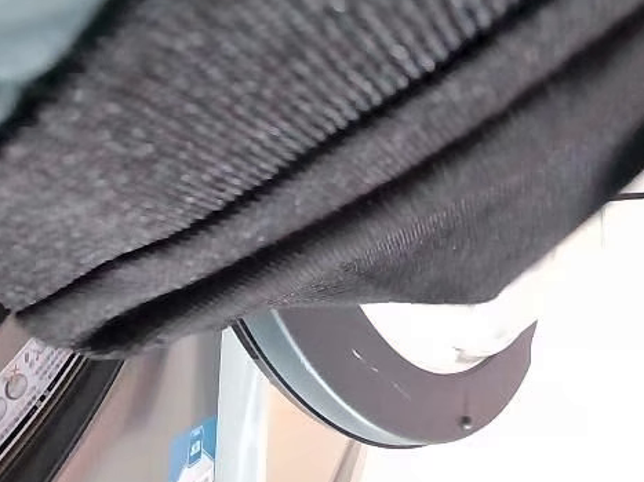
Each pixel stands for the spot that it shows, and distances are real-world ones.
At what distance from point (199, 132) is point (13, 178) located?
0.028 metres

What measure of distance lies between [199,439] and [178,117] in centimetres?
24.6

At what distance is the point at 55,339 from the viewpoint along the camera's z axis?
2.93 inches

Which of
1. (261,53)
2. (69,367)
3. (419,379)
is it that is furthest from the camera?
(419,379)

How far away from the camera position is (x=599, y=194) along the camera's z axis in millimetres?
112

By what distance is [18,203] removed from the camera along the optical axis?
2.49 inches

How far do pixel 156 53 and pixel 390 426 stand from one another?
0.905 feet

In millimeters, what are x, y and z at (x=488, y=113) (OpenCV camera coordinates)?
(25, -19, 68)

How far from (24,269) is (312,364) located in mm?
196

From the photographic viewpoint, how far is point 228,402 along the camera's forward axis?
10.56 inches

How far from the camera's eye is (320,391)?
0.256m

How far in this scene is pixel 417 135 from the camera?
68mm

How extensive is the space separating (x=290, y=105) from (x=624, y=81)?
2.43 inches

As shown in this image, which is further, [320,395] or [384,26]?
[320,395]

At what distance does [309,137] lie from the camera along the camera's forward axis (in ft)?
0.210

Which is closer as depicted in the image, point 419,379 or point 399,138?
point 399,138

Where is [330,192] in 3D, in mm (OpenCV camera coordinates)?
(1, -8, 71)

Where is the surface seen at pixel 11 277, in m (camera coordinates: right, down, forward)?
(-0.051, 0.006, 0.069)

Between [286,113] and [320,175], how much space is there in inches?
0.42

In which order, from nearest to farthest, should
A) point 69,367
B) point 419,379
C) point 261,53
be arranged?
point 261,53, point 69,367, point 419,379

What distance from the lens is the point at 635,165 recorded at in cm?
10.8

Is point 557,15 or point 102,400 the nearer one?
point 557,15

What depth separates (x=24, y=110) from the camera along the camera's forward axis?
0.195ft
